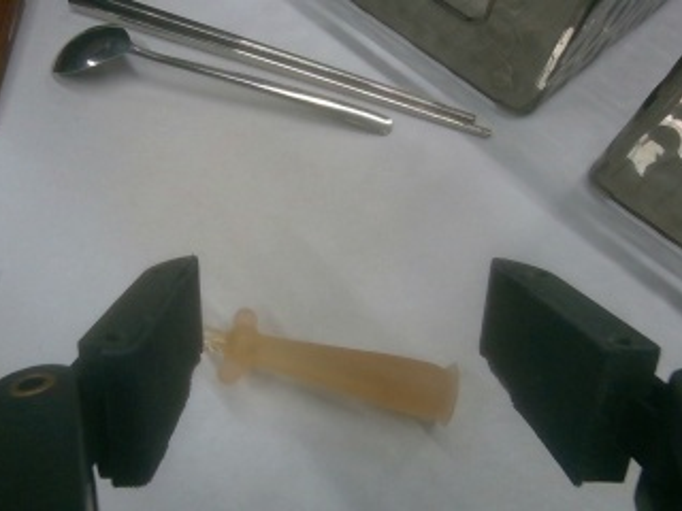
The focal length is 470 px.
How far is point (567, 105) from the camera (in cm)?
21.8
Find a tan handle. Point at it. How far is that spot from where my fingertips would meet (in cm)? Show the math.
Where the fingertips would meet: at (336, 283), depth ~ 11.2 cm
Tan handle: at (401, 384), depth ~ 15.2 cm
Forward = object depth - fingertip depth = 15.2 - 11.2 = 4.0 cm
Right of the fingertips ~ 2.5 cm
Down from the fingertips ~ 3.6 cm
Total distance = sqrt(forward**2 + right**2 + down**2) = sqrt(4.0**2 + 2.5**2 + 3.6**2) = 5.9 cm
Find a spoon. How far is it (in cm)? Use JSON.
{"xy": [101, 45], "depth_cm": 23.4}
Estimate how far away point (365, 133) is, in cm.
21.6
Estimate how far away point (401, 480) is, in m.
0.152
